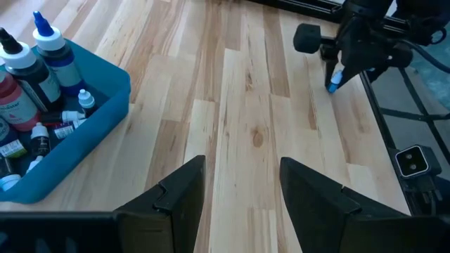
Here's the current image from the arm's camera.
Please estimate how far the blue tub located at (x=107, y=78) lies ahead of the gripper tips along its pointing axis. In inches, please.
Approximately 8.8 in.
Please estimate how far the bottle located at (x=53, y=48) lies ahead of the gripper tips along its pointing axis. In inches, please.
Approximately 7.4 in.
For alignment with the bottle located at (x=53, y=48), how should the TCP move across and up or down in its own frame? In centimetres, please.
Move the gripper 21.7 cm to the left and 5.4 cm up.
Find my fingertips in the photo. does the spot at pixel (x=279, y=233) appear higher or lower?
The spot at pixel (x=279, y=233) is lower in the photo.
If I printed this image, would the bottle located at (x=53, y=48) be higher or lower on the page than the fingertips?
In the image, the bottle located at (x=53, y=48) appears higher than the fingertips.
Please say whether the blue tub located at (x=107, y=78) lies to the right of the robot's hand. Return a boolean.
false
